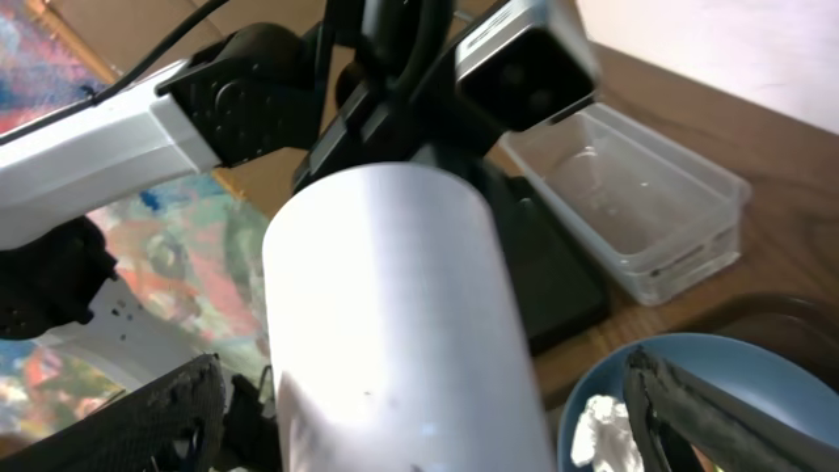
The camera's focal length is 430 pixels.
* **tool-frame move to the cup @ 392,302:** left by 0 cm / up by 2 cm / forward by 0 cm
